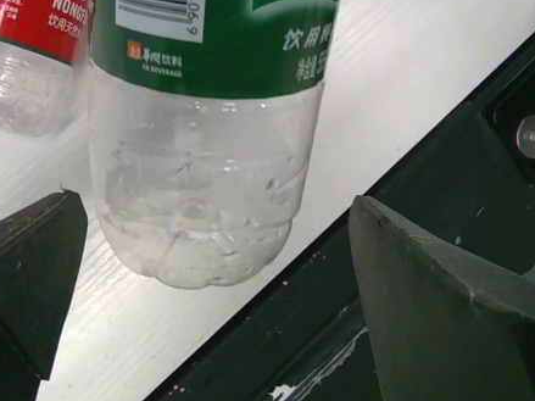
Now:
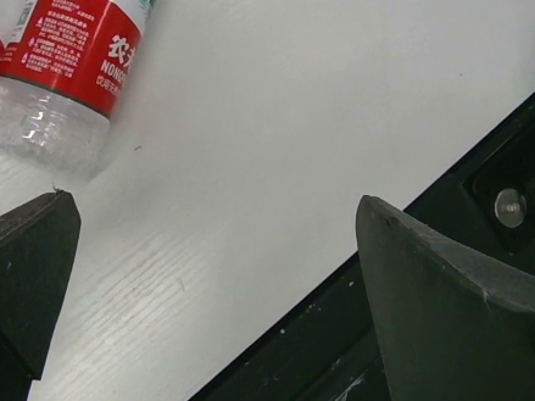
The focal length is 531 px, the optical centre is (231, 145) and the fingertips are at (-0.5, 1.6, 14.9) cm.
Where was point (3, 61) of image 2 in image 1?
out of view
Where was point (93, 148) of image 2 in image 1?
[54, 101]
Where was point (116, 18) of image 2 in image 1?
out of view
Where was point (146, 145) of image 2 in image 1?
[121, 88]
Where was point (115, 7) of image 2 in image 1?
out of view
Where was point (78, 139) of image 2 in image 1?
[34, 93]
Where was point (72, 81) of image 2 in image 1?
[18, 23]
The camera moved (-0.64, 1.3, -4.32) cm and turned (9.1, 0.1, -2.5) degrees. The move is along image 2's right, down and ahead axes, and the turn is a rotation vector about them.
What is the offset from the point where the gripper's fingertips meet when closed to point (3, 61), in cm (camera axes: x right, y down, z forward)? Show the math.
Same point in image 1: out of view, so can't triangulate
Depth by eye ≈ 26.4 cm
Right of the camera = (x - centre x) × depth / focal length = (3 - 231) × 26.4 / 531 = -11.3 cm
Down from the camera = (y - centre y) × depth / focal length = (61 - 145) × 26.4 / 531 = -4.2 cm
From the fingertips = (right, down, depth) - fingertips = (-11.3, -4.2, 26.4) - (-0.5, 1.6, 14.9) = (-10.8, -5.8, 11.5) cm
Between the fingers? no
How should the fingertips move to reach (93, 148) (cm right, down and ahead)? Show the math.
Same point in image 1: (54, 101)
Lens distortion: small
With the camera's turn undone = (54, 101) rotated by (-9.1, -0.1, 2.5) degrees = (54, 178)
Shift in x = 54 - 93 = -39 px
Pixels from centre = 54 - 231 = -177 px
Depth = (focal length × move right - pixels from centre × move ahead) / shift = (531 × (-0.64) - (-177) × (-4.32)) / (-39) = (-339.84 - 764.64) / (-39) = -1104.48 / (-39) = 28.3 cm
Right of the camera = (x - centre x) × depth / focal length = (93 - 231) × 28.3 / 531 = -7.4 cm
Down from the camera = (y - centre y) × depth / focal length = (148 - 145) × 28.3 / 531 = 0.2 cm
From the fingertips = (right, down, depth) - fingertips = (-7.4, 0.2, 28.3) - (-0.5, 1.6, 14.9) = (-6.9, -1.4, 13.4) cm
Between the fingers? no
